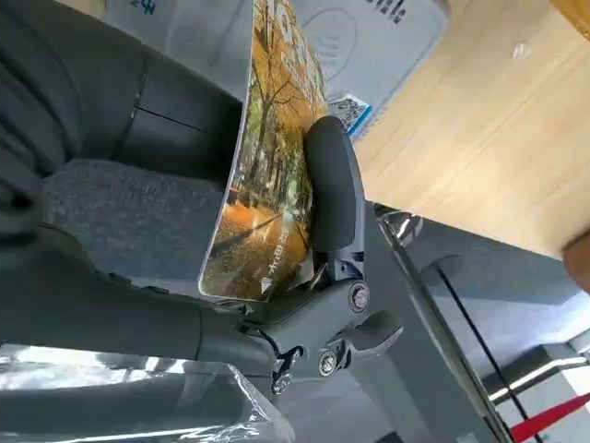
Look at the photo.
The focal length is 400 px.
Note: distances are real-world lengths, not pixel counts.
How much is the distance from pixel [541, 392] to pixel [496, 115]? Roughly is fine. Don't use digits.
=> four hundred eight centimetres
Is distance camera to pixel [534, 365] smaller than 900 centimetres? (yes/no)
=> yes
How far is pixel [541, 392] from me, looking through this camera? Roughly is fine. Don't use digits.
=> three hundred forty centimetres
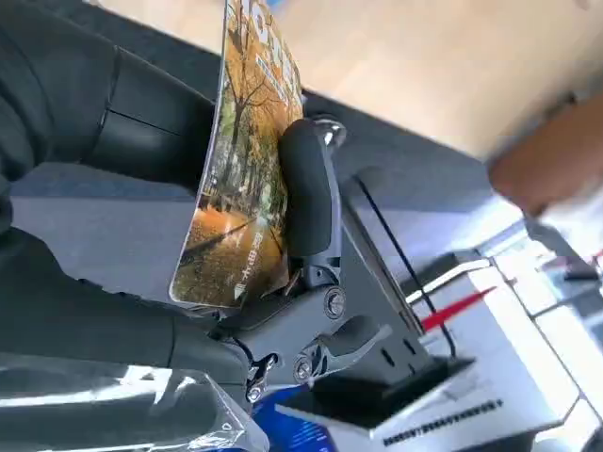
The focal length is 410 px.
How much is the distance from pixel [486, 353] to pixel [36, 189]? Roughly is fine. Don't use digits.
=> three hundred ninety-one centimetres
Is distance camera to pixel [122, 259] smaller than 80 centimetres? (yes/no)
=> no
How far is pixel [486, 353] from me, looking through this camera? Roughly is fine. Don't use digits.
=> three hundred eighty-six centimetres
